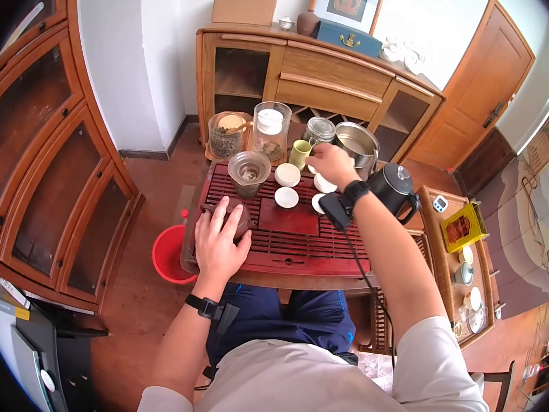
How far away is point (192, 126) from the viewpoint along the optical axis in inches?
59.14

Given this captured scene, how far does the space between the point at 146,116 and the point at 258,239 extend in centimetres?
110.7

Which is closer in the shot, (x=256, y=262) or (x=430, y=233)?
(x=256, y=262)

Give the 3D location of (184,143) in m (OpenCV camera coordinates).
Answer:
(-0.660, -0.450, 1.396)

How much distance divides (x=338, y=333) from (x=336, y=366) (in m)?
0.143

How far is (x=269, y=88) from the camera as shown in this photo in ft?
3.051

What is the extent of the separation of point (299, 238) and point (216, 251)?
18.9cm

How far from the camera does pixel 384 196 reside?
1.669 feet

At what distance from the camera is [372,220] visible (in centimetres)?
30.8

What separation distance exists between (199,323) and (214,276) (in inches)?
3.69

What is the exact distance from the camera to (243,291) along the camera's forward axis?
548 millimetres

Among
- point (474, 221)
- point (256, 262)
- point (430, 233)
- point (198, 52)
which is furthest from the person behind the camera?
point (198, 52)

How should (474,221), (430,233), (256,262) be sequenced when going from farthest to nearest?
(430,233), (474,221), (256,262)

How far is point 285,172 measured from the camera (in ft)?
1.656

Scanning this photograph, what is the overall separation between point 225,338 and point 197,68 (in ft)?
3.621

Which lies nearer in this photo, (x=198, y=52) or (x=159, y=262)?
(x=159, y=262)

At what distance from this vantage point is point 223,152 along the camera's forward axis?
56.7cm

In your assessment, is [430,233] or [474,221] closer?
[474,221]

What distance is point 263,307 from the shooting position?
530 mm

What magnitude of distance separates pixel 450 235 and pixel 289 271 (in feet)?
2.147

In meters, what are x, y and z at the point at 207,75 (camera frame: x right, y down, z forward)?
(-0.337, -0.636, 0.861)

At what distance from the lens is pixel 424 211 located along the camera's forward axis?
0.671 meters

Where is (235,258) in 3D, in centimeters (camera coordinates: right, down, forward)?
(-7.3, 9.8, 38.0)
